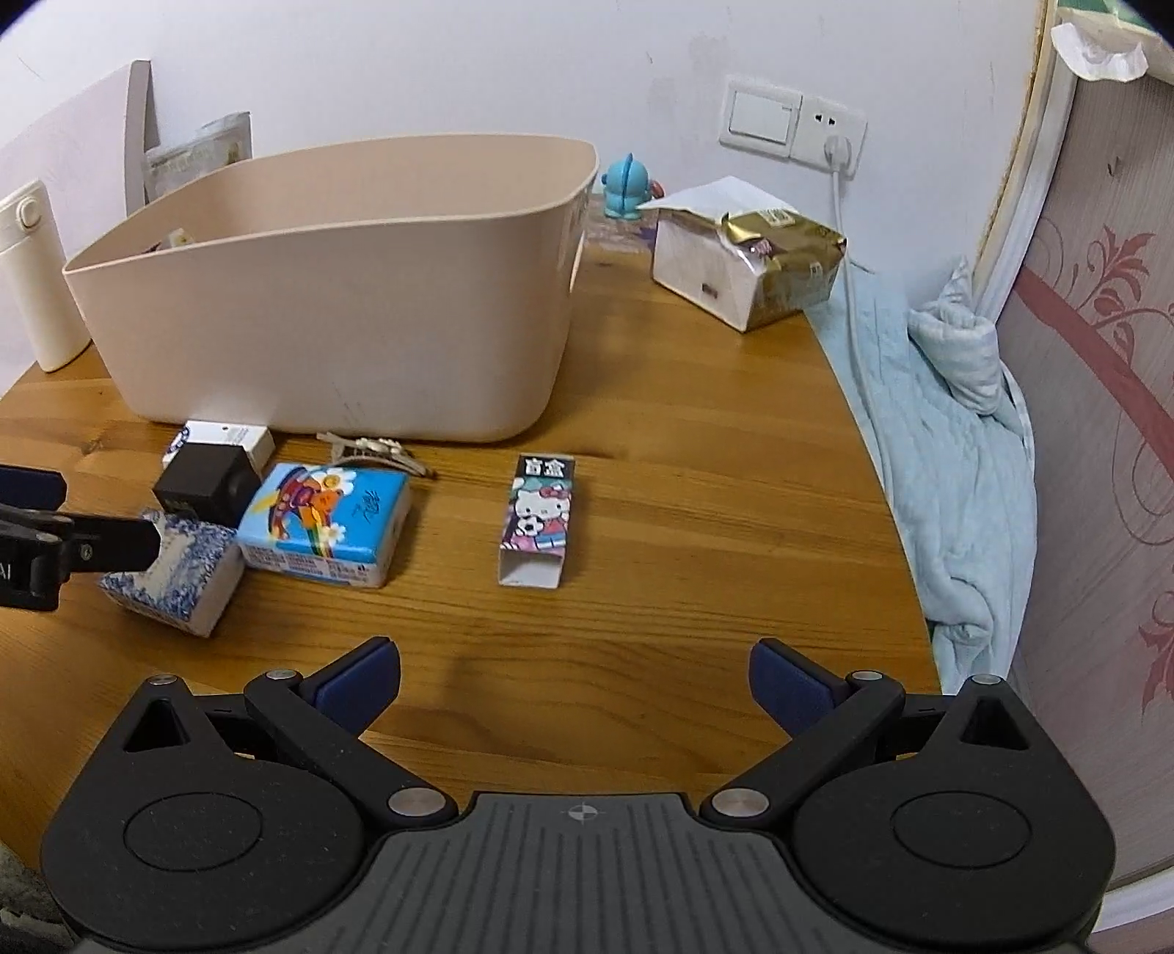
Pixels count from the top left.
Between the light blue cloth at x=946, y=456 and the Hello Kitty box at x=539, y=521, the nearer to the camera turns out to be the Hello Kitty box.
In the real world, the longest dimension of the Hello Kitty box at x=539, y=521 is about fifty-four millimetres.
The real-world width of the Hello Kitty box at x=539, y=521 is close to twenty-four millimetres.
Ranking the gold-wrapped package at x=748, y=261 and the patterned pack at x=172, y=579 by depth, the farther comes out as the gold-wrapped package.
